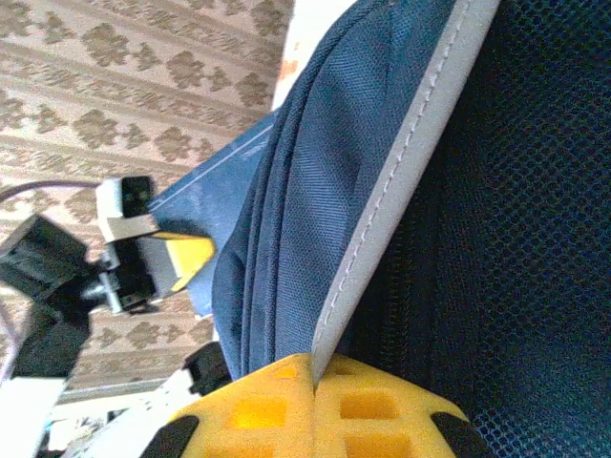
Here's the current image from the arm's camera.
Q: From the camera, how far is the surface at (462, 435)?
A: About 5.7 cm.
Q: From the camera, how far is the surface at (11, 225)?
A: About 63.7 cm.
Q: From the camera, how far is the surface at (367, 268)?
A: About 8.0 cm.
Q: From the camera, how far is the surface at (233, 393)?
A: About 7.1 cm.
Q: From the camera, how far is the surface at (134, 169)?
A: About 70.8 cm.
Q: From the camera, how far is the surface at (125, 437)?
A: About 48.5 cm.
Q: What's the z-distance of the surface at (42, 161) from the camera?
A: About 63.0 cm.
